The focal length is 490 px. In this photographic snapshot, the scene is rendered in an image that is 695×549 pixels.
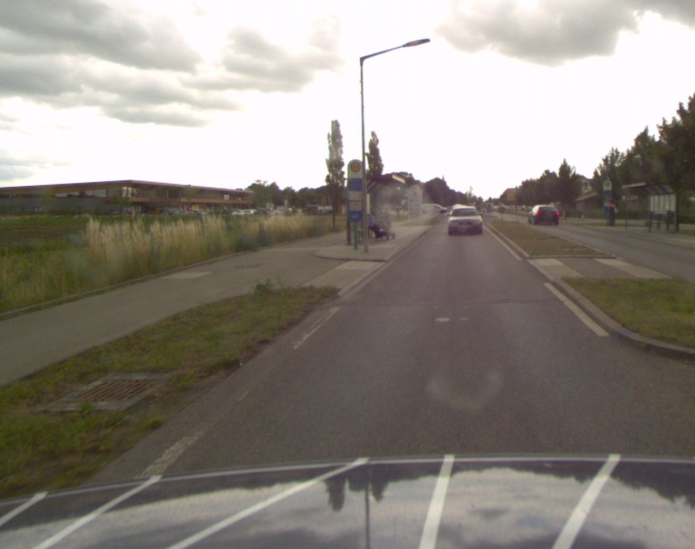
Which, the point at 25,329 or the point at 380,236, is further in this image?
the point at 380,236

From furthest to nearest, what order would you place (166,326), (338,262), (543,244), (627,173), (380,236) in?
1. (627,173)
2. (380,236)
3. (543,244)
4. (338,262)
5. (166,326)

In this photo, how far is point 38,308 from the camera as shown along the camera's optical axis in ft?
32.3

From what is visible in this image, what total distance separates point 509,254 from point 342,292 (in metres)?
7.59

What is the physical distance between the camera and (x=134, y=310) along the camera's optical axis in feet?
30.8

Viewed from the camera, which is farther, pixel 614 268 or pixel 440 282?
pixel 614 268

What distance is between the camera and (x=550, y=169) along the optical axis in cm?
6554

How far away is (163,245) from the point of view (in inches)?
525

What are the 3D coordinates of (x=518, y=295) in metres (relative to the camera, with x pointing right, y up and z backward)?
(3.14, -0.41, -8.56)

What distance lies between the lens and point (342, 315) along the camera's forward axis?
7744 mm

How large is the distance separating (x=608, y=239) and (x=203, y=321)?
757 inches

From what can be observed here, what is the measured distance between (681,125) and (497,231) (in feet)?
34.0

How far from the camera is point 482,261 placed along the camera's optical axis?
1367 centimetres

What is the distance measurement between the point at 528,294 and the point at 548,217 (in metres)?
25.9

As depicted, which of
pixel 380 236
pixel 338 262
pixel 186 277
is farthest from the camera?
pixel 380 236

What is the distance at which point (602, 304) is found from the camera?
699 cm

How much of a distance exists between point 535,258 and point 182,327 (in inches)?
365

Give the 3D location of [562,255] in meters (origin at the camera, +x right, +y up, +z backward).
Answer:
(6.54, 0.51, -13.92)

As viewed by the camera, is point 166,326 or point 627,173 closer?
point 166,326

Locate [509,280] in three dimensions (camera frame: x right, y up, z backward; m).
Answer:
(3.51, -0.16, -10.14)

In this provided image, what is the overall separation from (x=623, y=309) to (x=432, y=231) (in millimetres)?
22585

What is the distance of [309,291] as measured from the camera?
10.0m

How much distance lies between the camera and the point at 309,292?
390 inches
